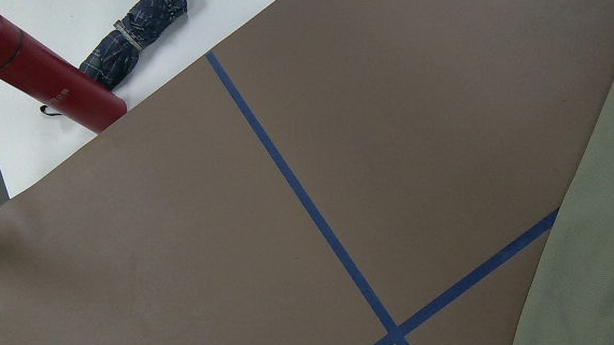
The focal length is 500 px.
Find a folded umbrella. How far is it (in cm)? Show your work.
Location: (136, 37)
Endpoints: (118, 20), (147, 46)
Size in the image = √((147 − 118)² + (46 − 20)²) = 39 px
True size ≈ 6.0 cm
Depth = focal length × true size / size in the image = 500 × 6.0 / 39 = 76.9 cm
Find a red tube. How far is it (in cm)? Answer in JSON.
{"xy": [50, 74], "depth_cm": 65.7}
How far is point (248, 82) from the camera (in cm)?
58.8
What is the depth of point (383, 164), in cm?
50.5
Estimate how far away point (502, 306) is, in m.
0.429
